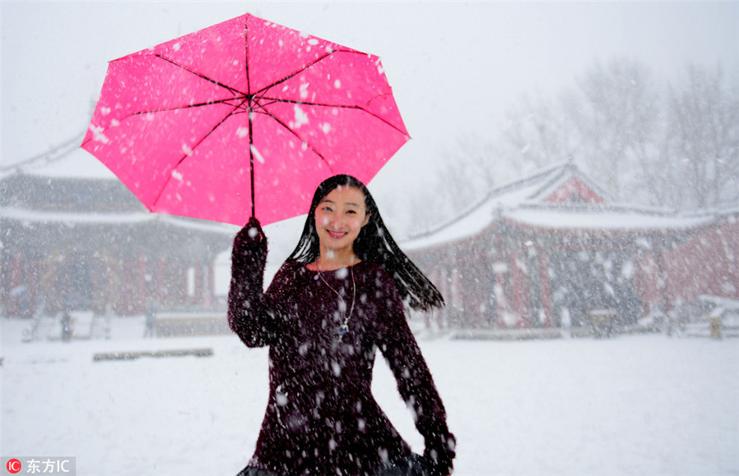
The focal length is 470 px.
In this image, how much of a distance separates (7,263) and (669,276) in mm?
24273

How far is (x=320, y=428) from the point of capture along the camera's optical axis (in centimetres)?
128

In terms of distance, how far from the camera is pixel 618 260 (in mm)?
14422

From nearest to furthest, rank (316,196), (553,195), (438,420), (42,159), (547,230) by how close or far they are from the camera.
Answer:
(438,420) < (316,196) < (547,230) < (553,195) < (42,159)

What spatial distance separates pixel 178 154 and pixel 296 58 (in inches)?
21.6

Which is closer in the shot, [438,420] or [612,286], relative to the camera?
[438,420]

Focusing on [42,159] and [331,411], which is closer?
[331,411]

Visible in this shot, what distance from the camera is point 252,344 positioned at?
135cm

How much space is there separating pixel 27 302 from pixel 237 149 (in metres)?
21.4

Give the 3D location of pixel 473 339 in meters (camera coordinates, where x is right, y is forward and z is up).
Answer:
(3.09, 14.08, -3.02)

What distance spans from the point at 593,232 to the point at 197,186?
13.8 metres

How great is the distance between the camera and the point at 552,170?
16.9 meters

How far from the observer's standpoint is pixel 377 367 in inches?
373

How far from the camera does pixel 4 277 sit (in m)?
18.5

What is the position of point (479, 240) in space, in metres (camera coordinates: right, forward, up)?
(3.34, 14.41, -0.09)

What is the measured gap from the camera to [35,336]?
14570 mm

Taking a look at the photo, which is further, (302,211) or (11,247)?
(11,247)

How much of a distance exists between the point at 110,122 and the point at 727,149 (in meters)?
26.2

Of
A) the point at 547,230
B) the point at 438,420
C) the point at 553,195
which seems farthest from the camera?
the point at 553,195

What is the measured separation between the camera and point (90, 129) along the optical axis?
1687mm

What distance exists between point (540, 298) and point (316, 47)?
43.9 ft

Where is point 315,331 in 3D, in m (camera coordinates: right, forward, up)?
(-0.15, 1.35, -0.27)

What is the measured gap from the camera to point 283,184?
1.79 metres
